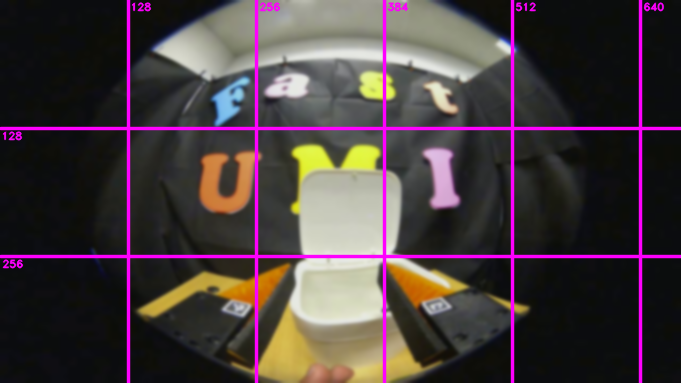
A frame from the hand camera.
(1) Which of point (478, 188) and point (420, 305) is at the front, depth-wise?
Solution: Point (420, 305)
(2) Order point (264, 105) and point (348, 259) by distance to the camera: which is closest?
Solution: Point (348, 259)
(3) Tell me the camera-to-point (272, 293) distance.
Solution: Approximately 91mm
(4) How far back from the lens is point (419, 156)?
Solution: Approximately 631mm
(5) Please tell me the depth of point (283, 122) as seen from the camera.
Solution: Approximately 618mm
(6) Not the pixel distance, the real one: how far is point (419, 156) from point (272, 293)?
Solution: Approximately 712mm
